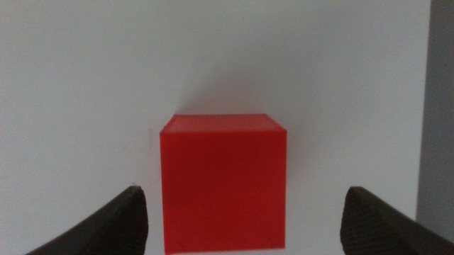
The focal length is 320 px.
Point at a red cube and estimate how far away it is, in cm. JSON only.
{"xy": [223, 182], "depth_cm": 12.1}
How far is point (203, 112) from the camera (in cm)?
16.6
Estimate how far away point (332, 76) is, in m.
0.165
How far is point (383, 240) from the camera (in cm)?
9.1
